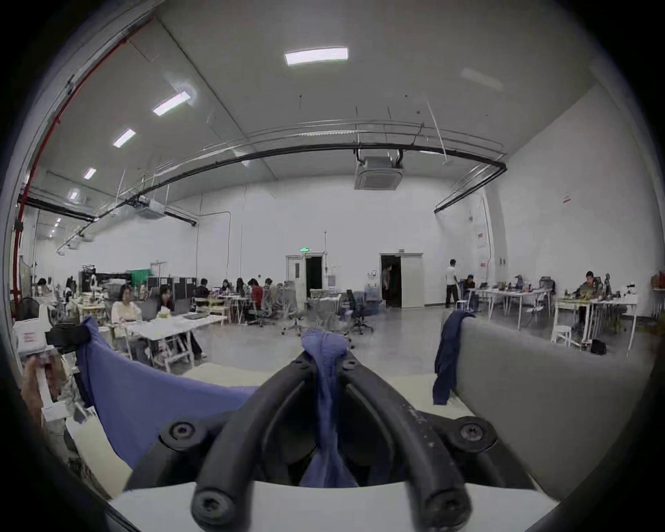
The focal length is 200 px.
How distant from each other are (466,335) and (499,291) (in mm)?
4632

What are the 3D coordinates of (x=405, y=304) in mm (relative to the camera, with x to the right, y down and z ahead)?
(2725, 1426, 7018)

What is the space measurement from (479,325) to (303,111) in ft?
17.651

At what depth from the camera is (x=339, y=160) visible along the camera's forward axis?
6380 mm

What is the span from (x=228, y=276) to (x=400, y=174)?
286.63 inches

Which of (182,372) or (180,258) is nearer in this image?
(182,372)

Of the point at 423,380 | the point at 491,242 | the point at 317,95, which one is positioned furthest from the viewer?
the point at 491,242

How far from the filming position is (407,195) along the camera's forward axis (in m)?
7.205

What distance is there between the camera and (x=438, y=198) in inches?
278.78

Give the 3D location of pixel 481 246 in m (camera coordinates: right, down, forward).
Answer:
(5.887, -0.779, 6.299)

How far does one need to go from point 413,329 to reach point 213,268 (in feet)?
25.917

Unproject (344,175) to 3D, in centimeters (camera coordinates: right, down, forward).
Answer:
(48.5, -371.0, 742.9)

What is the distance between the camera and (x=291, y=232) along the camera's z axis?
24.422 ft

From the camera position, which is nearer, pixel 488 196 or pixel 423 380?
pixel 423 380

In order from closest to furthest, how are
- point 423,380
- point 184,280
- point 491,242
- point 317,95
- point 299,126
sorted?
1. point 423,380
2. point 317,95
3. point 299,126
4. point 491,242
5. point 184,280

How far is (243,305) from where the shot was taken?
485.2cm

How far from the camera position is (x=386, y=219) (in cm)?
721.9

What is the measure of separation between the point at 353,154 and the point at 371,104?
2.428m

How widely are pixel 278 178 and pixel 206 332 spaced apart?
21.092 feet

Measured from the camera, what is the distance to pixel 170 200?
7.687 metres

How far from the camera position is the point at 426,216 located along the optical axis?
7099mm

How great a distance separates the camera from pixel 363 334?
13.653 ft
